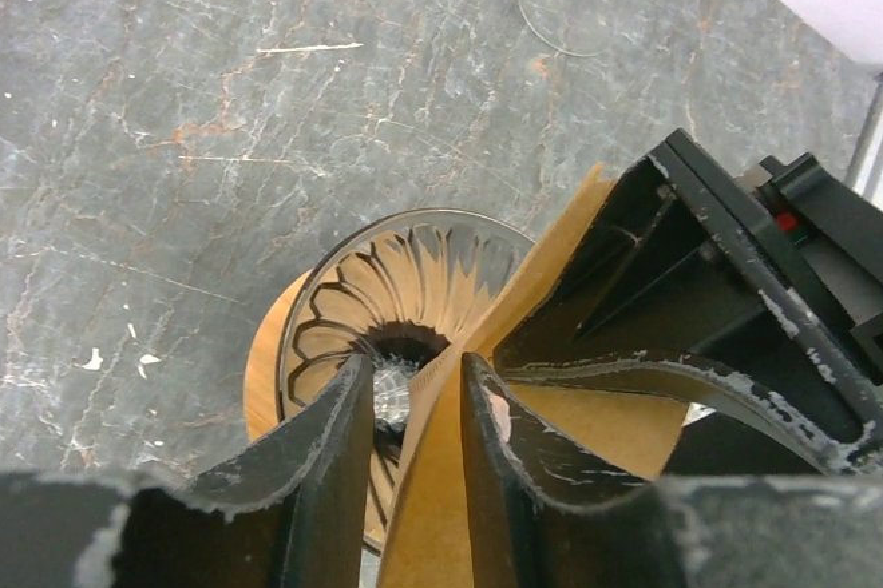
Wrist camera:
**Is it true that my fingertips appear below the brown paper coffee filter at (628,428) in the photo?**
no

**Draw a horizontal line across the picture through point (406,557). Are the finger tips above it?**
yes

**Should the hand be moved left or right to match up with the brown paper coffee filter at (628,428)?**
right

